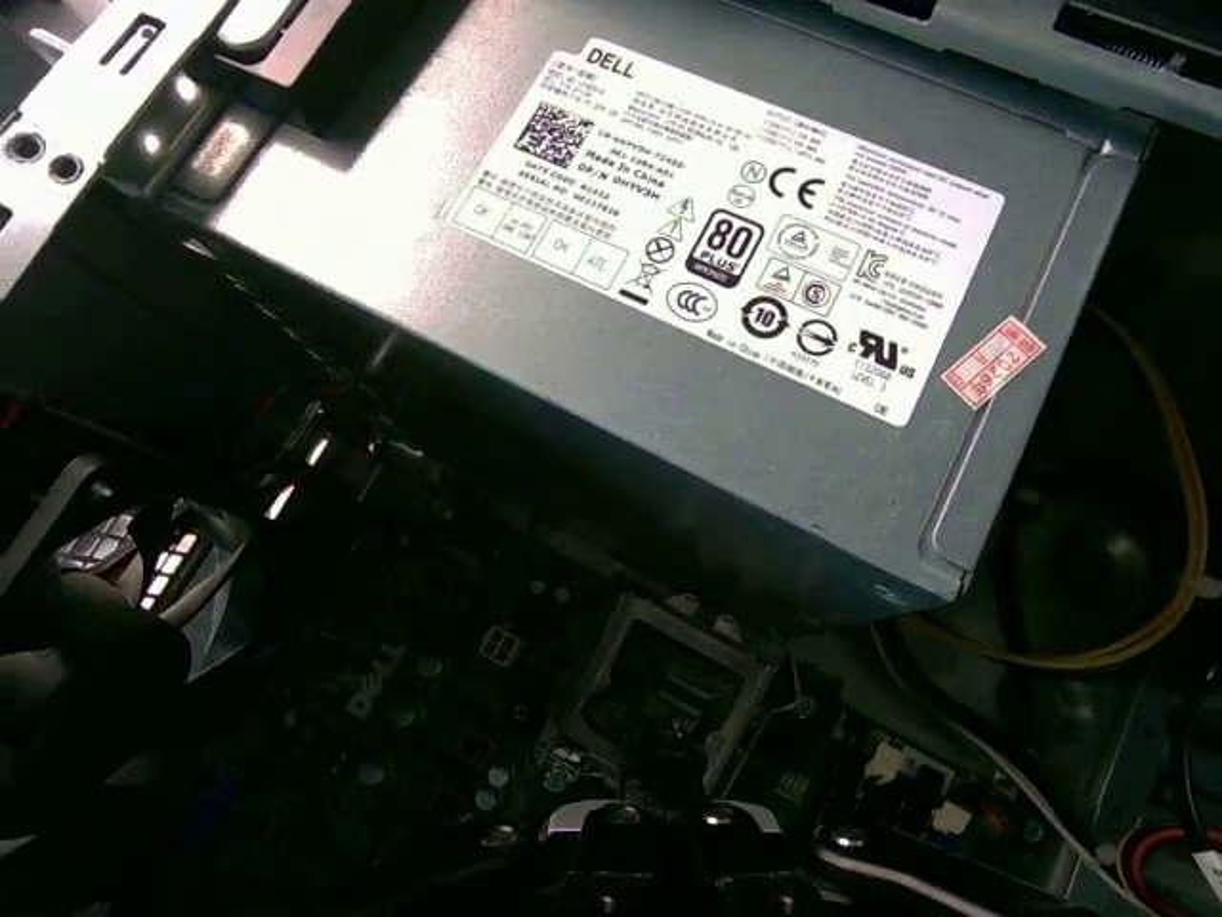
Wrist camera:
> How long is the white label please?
The longest measurement of the white label is around 7.7 centimeters.
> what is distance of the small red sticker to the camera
Along the camera's viewing axis, the small red sticker is 11.0 centimeters out.
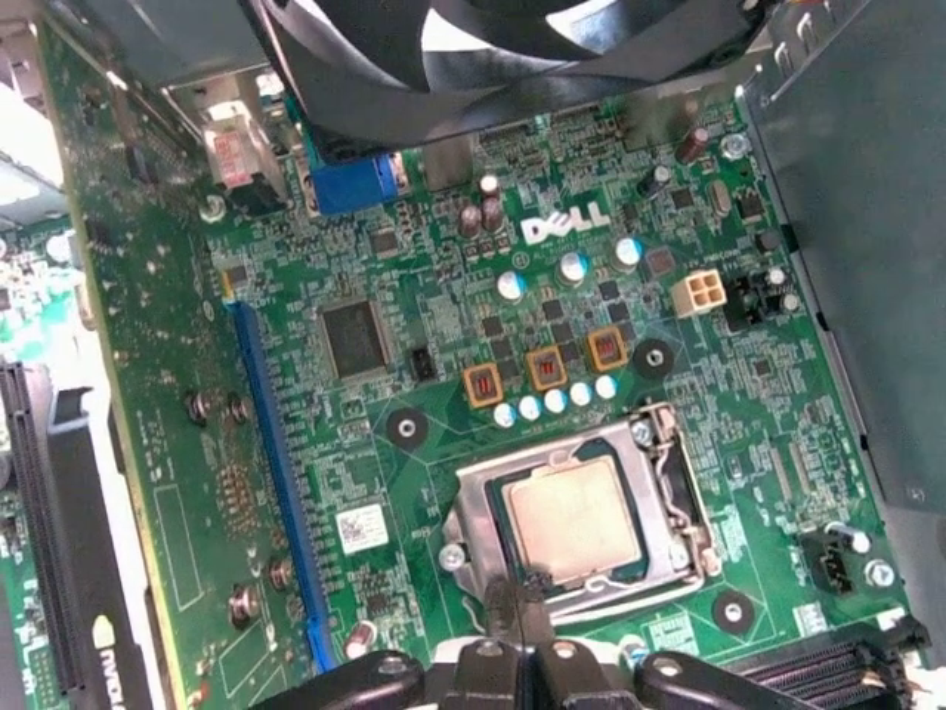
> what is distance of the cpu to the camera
Along the camera's viewing axis, the cpu is 16.1 centimeters out.
